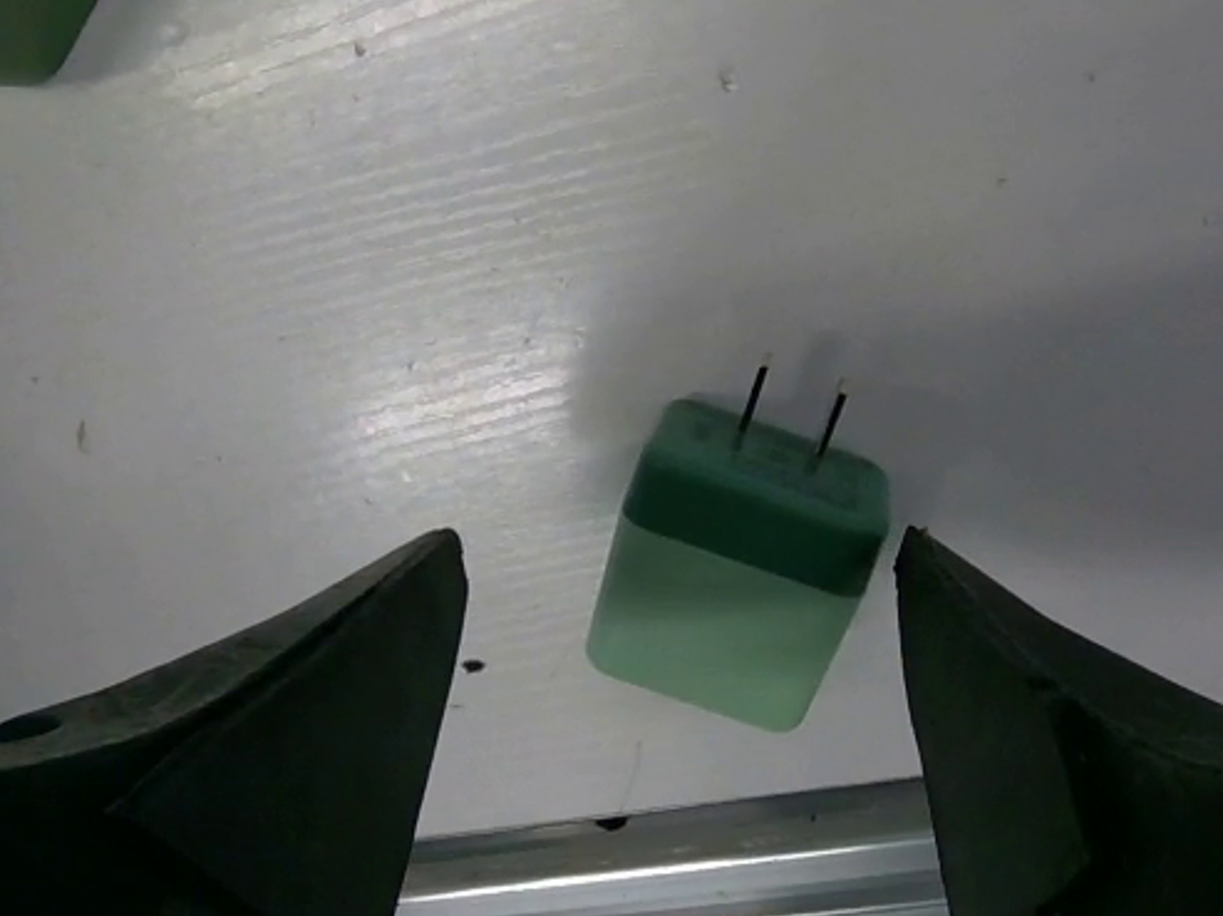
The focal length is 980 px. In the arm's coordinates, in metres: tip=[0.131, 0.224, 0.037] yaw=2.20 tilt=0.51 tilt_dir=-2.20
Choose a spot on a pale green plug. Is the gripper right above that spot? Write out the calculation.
Pale green plug: at (735, 584)
Spot straight below the gripper: (677, 563)
Error right in the image ≈ 0.011 m
Error up in the image ≈ 0.001 m
Image right, in the arm's axes = (cos(yaw), sin(yaw)) = (cos(2.20), sin(2.20)) = (-0.589, 0.808)
Image up, in the arm's axes = (-sin(yaw), cos(yaw)) = (-0.808, -0.589)
Move = error right × image right + error up × image up = 0.011 × (-0.589, 0.808) + 0.001 × (-0.808, -0.589) = (-0.007, 0.008) m
New position = tip + move = (0.131, 0.224) + (-0.007, 0.008) = (0.124, 0.232) m
Length of the move = √((-0.007)² + 0.008²) = 0.011 m
Lined up (within 0.02 m)? 0.011 < 0.02, so yes
